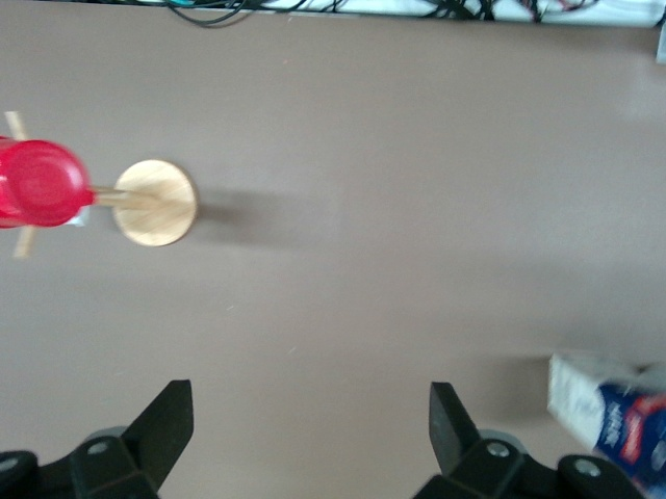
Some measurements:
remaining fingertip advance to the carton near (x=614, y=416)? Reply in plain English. Something like 231 mm.
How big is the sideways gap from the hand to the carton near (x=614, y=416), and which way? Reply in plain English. That's 292 mm right.
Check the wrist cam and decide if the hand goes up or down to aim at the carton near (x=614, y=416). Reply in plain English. Down, in the image.
